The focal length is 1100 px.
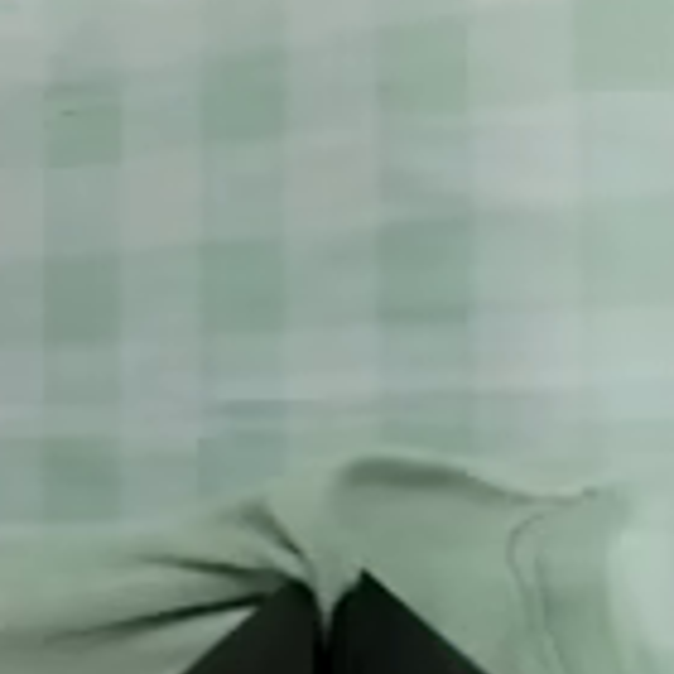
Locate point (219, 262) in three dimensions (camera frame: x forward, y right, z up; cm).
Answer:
(47.2, -5.0, 3.2)

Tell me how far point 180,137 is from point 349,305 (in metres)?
0.11

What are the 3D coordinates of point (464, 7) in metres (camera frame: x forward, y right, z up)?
(0.449, 0.051, 0.132)

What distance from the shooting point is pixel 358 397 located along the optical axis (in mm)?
443

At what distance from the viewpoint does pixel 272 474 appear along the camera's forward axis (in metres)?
0.45

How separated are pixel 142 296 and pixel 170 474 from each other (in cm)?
7.9

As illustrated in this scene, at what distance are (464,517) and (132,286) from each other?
0.18m

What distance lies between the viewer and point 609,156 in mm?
422

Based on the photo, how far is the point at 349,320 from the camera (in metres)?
0.45

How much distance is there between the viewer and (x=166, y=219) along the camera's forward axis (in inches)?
19.02

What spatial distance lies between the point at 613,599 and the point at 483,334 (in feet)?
0.36

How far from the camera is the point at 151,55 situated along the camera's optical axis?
0.49 metres

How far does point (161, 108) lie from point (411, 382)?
0.558 ft

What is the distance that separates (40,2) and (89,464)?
0.716 ft

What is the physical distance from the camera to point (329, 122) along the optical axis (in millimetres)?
464

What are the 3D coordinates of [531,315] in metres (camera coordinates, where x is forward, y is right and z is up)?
(0.424, 0.074, 0.008)

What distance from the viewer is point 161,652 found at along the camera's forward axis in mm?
455

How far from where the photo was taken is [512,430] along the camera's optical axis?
1.377ft
